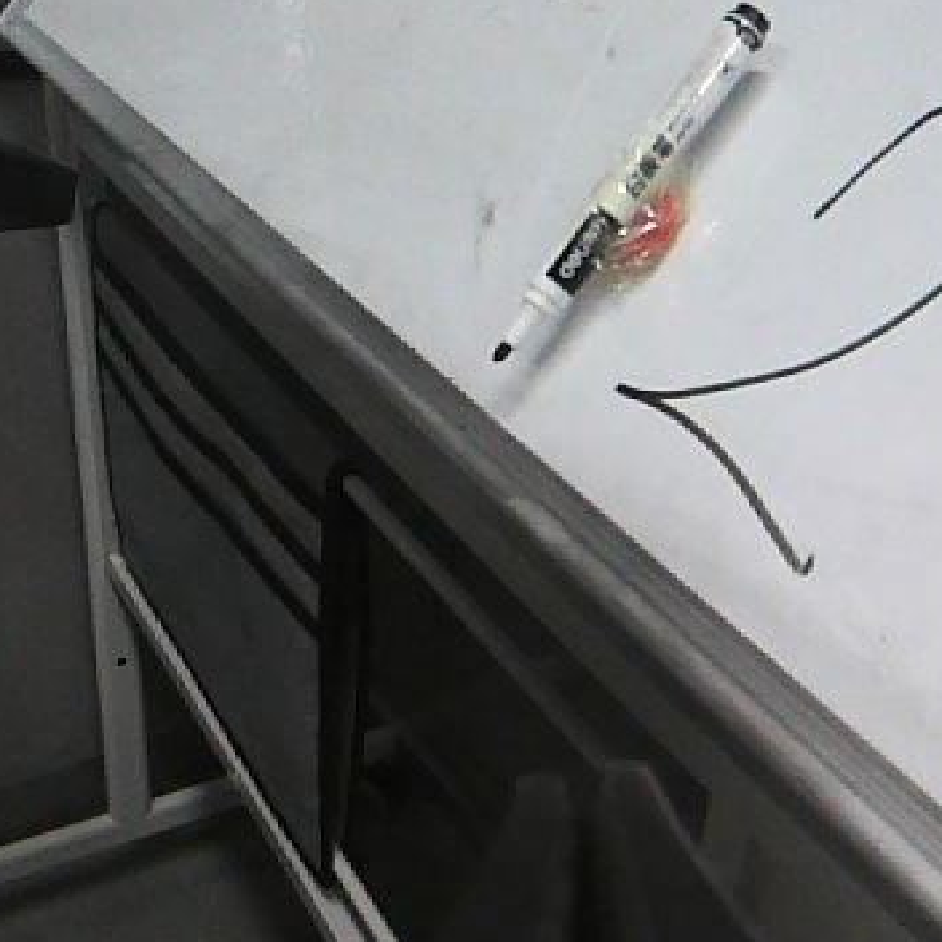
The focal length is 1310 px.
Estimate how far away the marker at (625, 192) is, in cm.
40.7
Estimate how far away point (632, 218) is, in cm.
41.8
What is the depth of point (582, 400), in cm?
41.7
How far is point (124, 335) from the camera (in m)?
0.887
